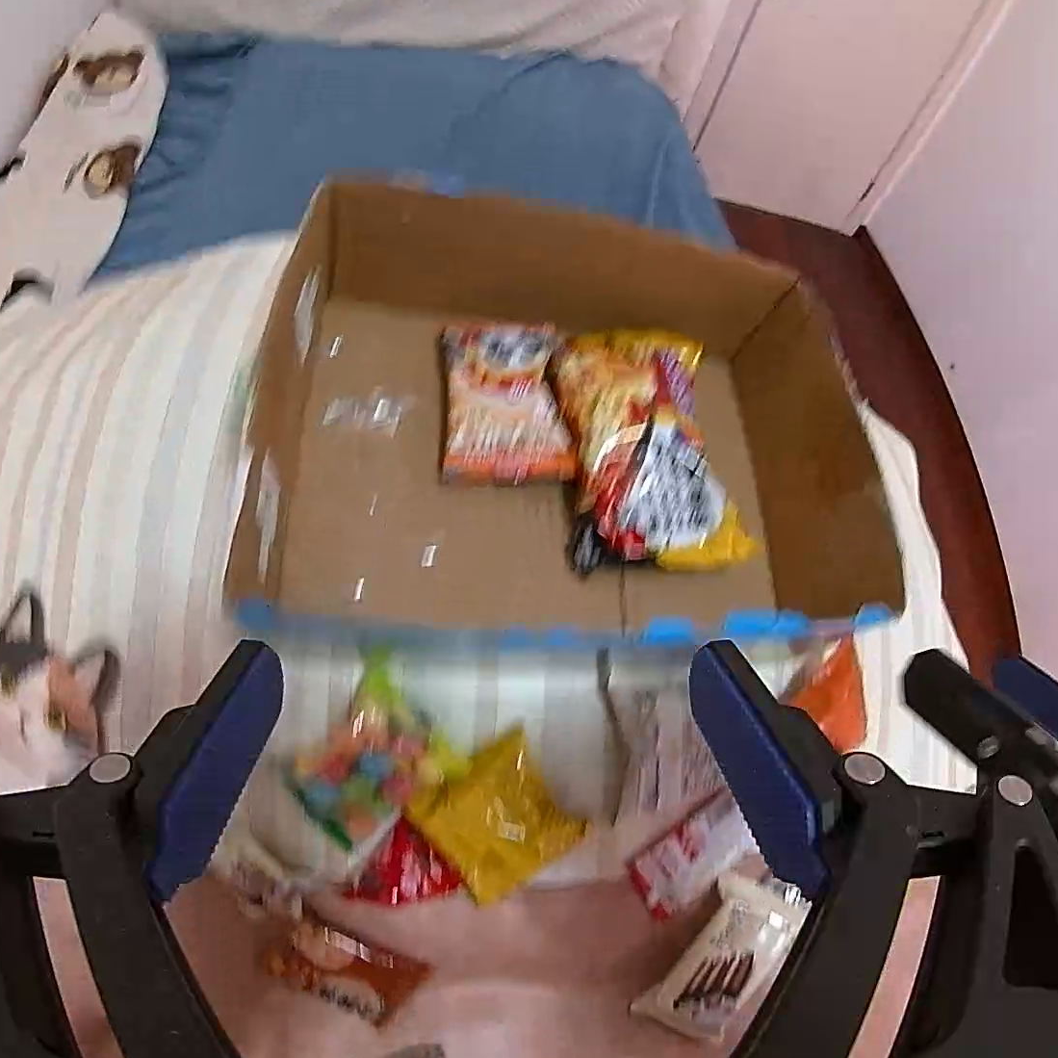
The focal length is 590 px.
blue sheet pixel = column 403, row 128
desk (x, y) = No desk in view.
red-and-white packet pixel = column 683, row 850
